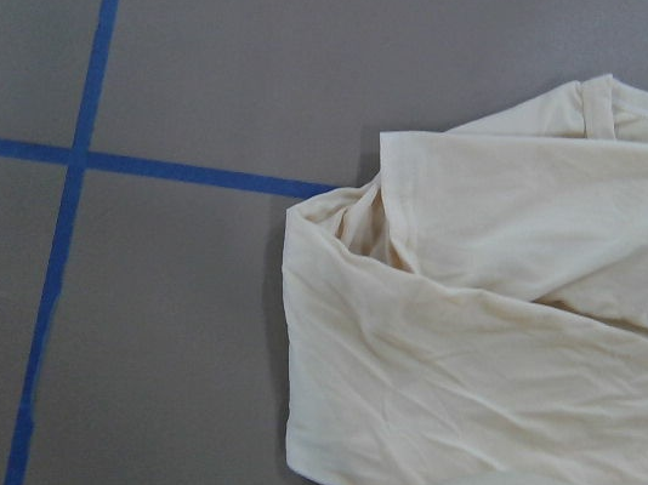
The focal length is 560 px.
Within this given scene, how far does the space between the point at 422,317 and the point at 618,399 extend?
11.9 centimetres

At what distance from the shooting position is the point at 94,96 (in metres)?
0.332

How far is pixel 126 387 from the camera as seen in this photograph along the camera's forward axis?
30.8cm

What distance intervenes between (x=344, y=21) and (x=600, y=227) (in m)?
0.195

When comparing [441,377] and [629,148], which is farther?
[629,148]

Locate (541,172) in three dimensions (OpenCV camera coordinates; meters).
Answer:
(0.127, -0.041, 0.325)

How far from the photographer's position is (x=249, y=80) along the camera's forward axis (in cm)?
33.6

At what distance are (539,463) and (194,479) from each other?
189mm

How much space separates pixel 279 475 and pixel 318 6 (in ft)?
0.898

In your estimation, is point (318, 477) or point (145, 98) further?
point (145, 98)

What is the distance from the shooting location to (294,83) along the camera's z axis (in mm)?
337

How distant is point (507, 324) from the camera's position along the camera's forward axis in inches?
12.43

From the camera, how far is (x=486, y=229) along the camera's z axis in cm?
32.1

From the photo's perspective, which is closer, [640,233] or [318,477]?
[318,477]

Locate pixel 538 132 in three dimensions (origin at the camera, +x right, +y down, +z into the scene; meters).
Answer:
(0.127, -0.065, 0.332)

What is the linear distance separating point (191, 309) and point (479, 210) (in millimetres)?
172

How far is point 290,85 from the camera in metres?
0.337

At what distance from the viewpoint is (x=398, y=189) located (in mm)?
320

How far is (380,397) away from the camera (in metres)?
0.305

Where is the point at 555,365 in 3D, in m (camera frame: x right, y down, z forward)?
(0.130, 0.069, 0.312)

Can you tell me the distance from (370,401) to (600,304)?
5.67 inches
